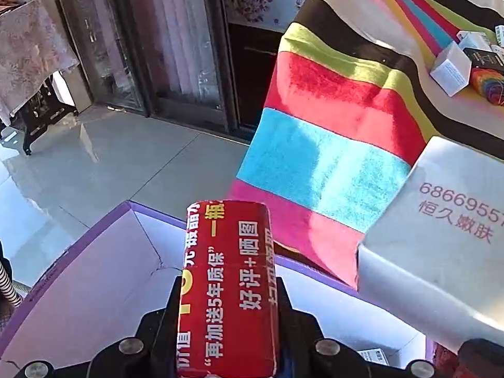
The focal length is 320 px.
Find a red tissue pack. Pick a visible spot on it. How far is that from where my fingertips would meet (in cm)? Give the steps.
Where the fingertips would meet: pixel (226, 285), depth ≈ 13.1 cm
Red tissue pack: pixel (227, 331), depth ≈ 8.2 cm
Ahead = object depth - fingertip depth = 8.2 - 13.1 = -4.9 cm
Right of the fingertips ≈ 0.0 cm
Down from the fingertips ≈ 0.0 cm
Total distance = sqrt(ahead^2 + right^2 + down^2) = sqrt((-4.9)^2 + 0.0^2 + 0.0^2) = 4.9 cm
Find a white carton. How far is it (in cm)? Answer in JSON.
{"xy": [475, 249], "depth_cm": 7.5}
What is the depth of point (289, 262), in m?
0.232
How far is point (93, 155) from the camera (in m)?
1.348
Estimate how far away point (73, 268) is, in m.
0.272
